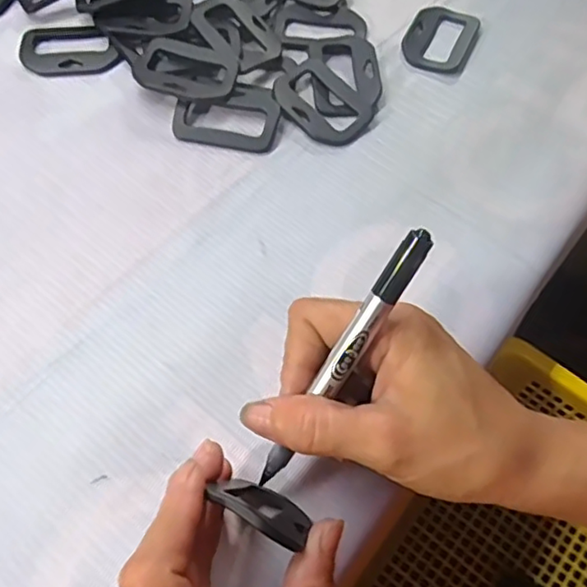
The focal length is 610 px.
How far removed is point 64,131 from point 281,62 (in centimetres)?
13.9

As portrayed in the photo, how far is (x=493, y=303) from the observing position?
319 millimetres

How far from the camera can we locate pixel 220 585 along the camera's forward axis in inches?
9.64

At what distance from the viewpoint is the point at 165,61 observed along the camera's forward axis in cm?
38.3

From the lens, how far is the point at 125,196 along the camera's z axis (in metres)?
0.34

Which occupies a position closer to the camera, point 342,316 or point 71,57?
point 342,316

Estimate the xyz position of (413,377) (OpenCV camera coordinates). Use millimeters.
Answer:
(43, 31, 222)

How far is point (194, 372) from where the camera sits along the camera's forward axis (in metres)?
0.29

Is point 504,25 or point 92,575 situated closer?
point 92,575

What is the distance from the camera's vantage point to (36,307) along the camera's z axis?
1.001ft

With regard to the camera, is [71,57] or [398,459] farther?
[71,57]

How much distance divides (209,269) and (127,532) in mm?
132

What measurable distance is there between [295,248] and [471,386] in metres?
0.14

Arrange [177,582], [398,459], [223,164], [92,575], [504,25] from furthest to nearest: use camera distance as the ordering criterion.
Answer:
[504,25]
[223,164]
[92,575]
[398,459]
[177,582]

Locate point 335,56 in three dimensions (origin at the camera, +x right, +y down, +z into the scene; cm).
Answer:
(2.7, -15.5, 40.0)

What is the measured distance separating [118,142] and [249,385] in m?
0.17

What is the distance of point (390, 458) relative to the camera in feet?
0.71

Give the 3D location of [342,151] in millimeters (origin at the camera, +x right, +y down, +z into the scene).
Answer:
(29, -83, 361)

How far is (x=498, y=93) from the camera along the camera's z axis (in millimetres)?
390

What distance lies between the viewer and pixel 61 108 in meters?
0.37

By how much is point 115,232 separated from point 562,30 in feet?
1.10

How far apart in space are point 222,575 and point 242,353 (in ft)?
0.32

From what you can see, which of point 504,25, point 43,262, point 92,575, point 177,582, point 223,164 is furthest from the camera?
point 504,25
